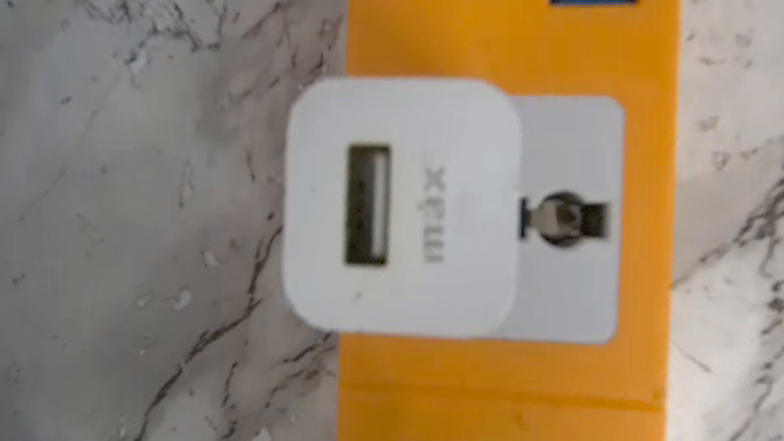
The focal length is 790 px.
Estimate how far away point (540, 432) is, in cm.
11.6
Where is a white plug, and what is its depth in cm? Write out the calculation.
Position in the image: (399, 259)
Edge pixels: (286, 201), (518, 210)
Span in pixels = √((518 − 286)² + (210 − 201)²) = 232 px
True span ≈ 2.4 cm
Distance = focal length × true span ÷ span in pixels = 790 × 2.4 ÷ 232 = 8.2 cm
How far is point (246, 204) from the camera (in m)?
0.156
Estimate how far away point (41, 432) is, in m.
0.165
